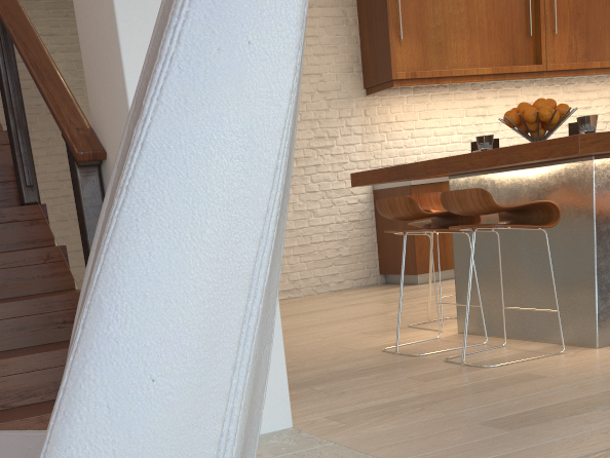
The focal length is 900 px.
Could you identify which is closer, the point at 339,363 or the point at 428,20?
the point at 339,363

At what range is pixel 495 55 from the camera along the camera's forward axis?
8.63 metres

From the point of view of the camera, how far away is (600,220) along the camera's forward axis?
13.5ft

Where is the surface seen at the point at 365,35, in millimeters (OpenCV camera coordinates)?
(506, -1604, 8340)

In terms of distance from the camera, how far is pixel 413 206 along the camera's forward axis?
442cm

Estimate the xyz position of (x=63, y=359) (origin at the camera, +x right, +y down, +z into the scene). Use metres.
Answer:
(-0.94, 0.49, 3.42)

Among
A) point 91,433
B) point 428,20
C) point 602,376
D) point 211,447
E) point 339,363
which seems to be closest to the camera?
point 91,433

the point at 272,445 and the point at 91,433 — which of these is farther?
the point at 272,445

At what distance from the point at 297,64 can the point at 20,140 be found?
3.66 m

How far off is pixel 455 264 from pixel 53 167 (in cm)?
227

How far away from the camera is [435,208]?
217 inches

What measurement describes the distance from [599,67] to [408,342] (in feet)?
17.0

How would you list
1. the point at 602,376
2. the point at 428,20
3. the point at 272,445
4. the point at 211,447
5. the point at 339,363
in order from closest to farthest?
the point at 211,447 → the point at 272,445 → the point at 602,376 → the point at 339,363 → the point at 428,20

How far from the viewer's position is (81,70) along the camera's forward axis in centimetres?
882

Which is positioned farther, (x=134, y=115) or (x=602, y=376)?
(x=602, y=376)

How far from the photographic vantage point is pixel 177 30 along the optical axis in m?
0.71

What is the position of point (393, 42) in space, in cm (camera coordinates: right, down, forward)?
(73, -149, 803)

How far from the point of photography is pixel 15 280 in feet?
12.6

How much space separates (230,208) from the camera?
0.70 m

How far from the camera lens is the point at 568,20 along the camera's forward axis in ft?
29.4

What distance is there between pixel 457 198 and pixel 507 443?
5.11ft

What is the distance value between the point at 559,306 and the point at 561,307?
13mm

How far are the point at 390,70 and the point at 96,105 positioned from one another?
5042 millimetres
